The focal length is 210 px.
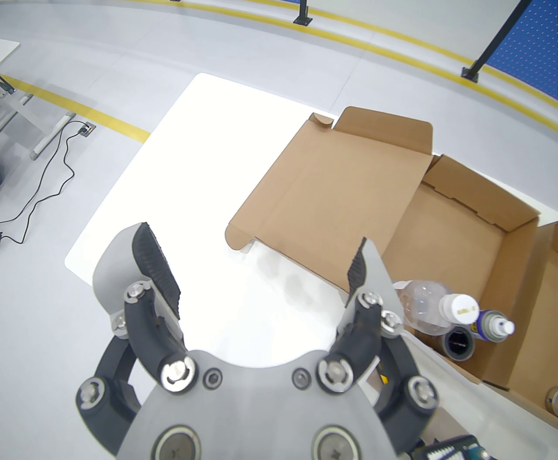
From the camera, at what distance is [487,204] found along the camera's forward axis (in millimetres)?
369

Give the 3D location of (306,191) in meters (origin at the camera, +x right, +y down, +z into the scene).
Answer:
(0.085, -0.083, 0.418)

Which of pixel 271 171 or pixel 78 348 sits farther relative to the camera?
pixel 78 348

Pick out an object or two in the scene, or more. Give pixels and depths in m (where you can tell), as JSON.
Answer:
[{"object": "clear bottle", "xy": [420, 295]}, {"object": "dark round tube", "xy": [457, 343], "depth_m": 0.291}, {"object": "small spray can", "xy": [492, 325]}]

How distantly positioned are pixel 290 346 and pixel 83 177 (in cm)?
180.1

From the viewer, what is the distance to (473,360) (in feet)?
0.998

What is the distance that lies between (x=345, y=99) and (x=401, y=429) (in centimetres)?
186.2

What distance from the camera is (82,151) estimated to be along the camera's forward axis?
1.488 m

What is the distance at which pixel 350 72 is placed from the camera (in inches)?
61.76

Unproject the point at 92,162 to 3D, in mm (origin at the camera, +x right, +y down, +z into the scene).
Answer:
(-1247, -505, 1451)

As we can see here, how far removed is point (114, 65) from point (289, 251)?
2.492m

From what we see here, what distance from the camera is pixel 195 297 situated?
0.405 m

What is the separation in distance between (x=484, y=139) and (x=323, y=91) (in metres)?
1.170

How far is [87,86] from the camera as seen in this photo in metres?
1.694

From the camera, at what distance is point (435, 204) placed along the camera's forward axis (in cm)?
41.0

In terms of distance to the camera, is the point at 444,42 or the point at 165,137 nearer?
the point at 165,137

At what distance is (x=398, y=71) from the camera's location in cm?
154.0

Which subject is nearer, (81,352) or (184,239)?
(184,239)
